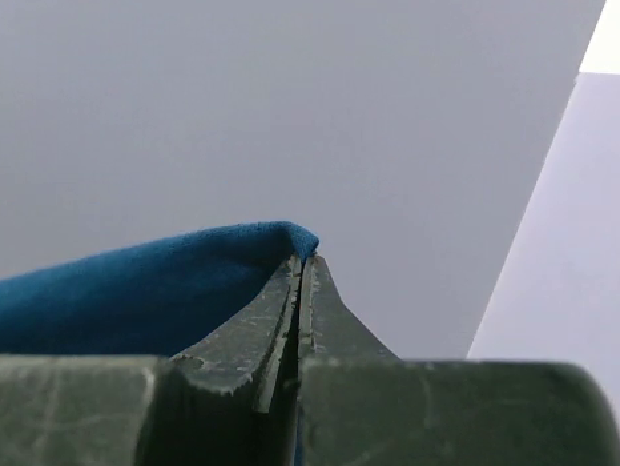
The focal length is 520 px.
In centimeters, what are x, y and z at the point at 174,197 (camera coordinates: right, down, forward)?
(-20.9, -5.5, 81.6)

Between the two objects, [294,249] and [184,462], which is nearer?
[184,462]

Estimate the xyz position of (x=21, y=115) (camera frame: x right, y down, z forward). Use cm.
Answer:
(-43.6, -17.8, 78.8)

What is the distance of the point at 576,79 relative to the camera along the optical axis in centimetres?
72.2

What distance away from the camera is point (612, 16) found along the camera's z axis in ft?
2.412

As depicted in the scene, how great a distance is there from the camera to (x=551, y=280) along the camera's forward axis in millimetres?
699

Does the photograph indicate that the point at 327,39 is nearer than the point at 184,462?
No

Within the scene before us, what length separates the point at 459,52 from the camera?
28.45 inches

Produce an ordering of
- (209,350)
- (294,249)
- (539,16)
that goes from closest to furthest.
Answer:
1. (209,350)
2. (294,249)
3. (539,16)

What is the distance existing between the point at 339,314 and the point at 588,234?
0.645 metres

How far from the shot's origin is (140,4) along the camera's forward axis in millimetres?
727

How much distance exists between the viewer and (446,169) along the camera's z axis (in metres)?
0.778

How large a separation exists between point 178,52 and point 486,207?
51.1cm

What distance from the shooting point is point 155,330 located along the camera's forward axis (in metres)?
0.148

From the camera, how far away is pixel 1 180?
2.701 feet

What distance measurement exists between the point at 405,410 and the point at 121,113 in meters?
0.821

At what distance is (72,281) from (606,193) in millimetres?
652

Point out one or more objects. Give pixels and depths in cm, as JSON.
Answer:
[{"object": "blue fabric", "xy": [113, 290], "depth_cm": 14.2}]
